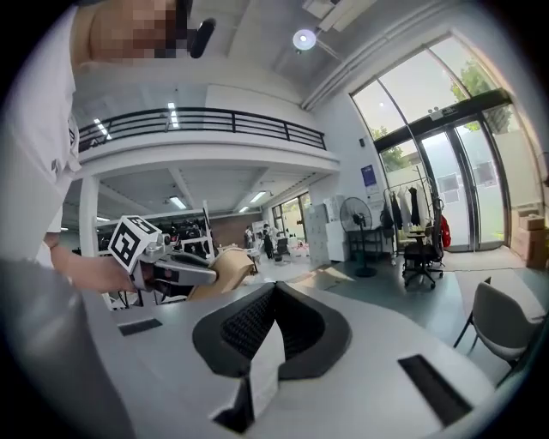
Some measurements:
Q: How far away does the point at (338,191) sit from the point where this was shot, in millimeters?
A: About 3423 mm.
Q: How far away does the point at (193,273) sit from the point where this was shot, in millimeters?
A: About 177 mm.
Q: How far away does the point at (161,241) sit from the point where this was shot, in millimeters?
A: About 192 mm.
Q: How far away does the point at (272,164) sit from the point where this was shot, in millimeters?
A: About 2472 mm.
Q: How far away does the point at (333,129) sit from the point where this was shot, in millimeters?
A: About 3212 mm.
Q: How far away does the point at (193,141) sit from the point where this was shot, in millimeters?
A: About 1719 mm.
